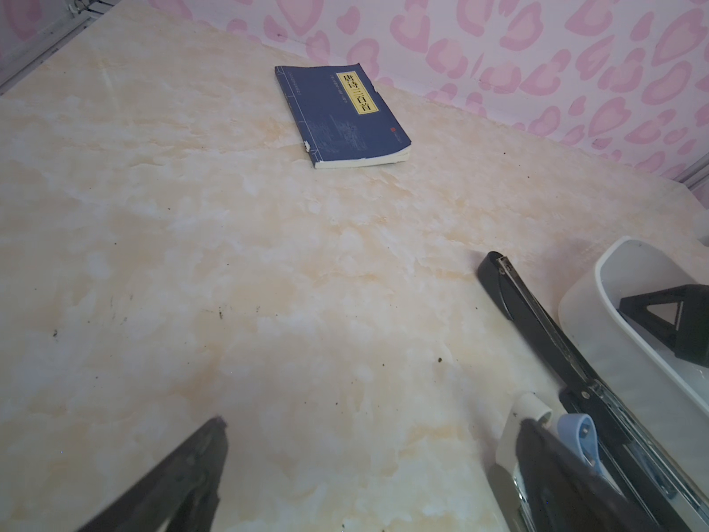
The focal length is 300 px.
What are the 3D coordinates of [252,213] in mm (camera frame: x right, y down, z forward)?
(-96, -47, 288)

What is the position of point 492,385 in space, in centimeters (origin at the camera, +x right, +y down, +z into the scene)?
(12.2, 9.8, 25.6)

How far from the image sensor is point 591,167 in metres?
0.550

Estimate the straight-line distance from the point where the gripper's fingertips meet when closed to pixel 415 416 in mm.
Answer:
151

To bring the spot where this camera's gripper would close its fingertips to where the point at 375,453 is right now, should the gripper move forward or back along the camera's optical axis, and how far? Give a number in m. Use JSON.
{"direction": "forward", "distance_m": 0.113}

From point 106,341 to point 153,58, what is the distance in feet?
1.116

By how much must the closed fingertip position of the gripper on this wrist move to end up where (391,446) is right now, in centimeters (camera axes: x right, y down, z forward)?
(2.3, 7.0, 11.8)

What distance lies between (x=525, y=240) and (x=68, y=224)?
1.520 feet

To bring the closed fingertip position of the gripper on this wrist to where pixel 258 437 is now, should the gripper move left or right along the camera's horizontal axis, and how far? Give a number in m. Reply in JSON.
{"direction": "left", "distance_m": 0.065}

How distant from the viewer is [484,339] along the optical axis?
279 mm

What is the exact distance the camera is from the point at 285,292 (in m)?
0.254

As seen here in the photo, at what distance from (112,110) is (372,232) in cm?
28.7

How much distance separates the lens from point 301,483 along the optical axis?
18.9 cm

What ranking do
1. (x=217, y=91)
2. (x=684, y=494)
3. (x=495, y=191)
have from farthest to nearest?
(x=495, y=191) > (x=217, y=91) > (x=684, y=494)

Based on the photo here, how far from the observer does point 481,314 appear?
11.58 inches

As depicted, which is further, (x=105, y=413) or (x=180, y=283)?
(x=180, y=283)

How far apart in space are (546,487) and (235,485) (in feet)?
0.569

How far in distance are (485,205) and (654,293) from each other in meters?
0.197

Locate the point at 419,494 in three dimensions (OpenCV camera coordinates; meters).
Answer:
(0.045, 0.145, 0.201)

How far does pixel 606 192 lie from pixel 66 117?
2.488 ft

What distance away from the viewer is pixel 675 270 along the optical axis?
1.064 ft

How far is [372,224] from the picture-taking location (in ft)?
1.055

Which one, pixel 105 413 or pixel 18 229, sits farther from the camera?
pixel 18 229

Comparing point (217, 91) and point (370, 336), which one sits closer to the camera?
point (370, 336)

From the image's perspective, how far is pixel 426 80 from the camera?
52.6cm

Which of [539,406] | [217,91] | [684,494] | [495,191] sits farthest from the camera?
[495,191]

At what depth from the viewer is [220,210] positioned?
28.2cm
